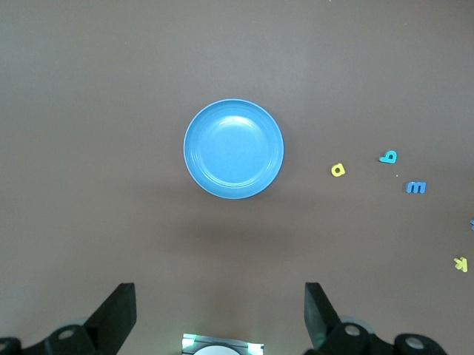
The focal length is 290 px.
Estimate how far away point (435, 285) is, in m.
0.641
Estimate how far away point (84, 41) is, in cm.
55.6
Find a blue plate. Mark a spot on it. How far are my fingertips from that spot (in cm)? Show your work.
Where the fingertips would meet: pixel (221, 289), depth ≈ 16.4 cm
Blue plate: pixel (232, 138), depth ≈ 58.1 cm
Ahead = object depth − fingertip depth = 58.1 − 16.4 = 41.7 cm
Right of the fingertips ≈ -0.2 cm
Down from the fingertips ≈ -14.7 cm
Distance = √(ahead² + right² + down²) = √(41.7² + (-0.2)² + (-14.7)²) = 44.2 cm
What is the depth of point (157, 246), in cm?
63.9
